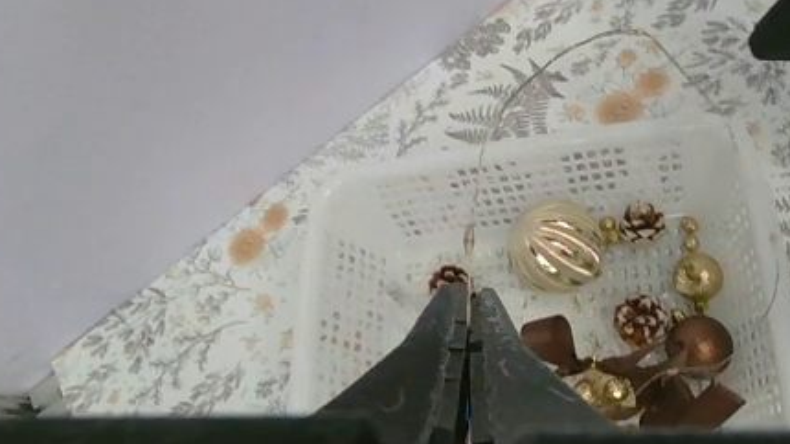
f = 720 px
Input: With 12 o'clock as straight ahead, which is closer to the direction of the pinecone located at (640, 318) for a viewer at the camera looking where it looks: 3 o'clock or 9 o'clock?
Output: 3 o'clock
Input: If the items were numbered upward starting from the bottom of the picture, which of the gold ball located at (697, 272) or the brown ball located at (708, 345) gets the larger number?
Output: the gold ball
